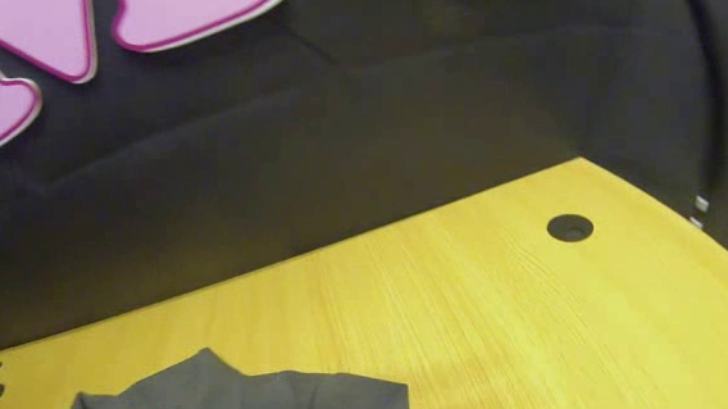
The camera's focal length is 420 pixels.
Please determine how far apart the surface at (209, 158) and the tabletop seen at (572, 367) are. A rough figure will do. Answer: Approx. 0.37 meters.
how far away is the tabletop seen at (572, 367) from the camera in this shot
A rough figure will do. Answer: Approx. 0.26 meters.
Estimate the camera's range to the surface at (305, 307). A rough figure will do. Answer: Approx. 0.41 meters.
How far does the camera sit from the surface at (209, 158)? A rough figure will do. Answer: Approx. 0.37 meters.
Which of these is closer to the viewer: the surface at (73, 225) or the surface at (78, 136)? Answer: The surface at (78, 136).
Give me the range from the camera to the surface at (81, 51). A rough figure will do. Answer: Approx. 0.27 meters.
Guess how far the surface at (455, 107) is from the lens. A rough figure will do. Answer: Approx. 0.42 meters.
